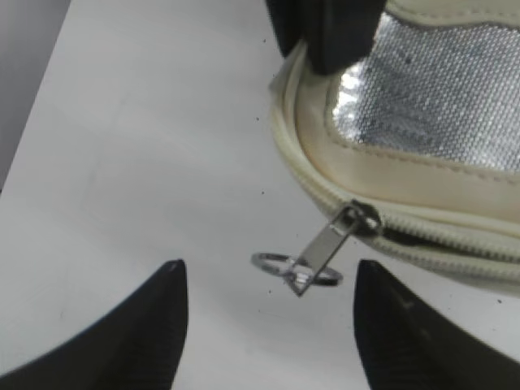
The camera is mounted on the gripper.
How far are you from the zipper track located at (x=331, y=197)? Measure from the fingertips.
Roughly 0.038 m

